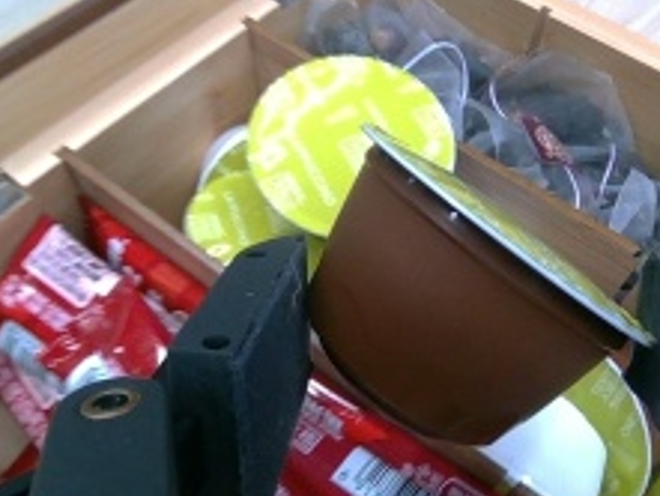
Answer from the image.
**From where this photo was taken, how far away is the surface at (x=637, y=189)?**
180 mm.

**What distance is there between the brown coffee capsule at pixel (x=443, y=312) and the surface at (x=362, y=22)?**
181 mm.

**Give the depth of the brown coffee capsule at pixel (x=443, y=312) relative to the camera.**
81 mm.

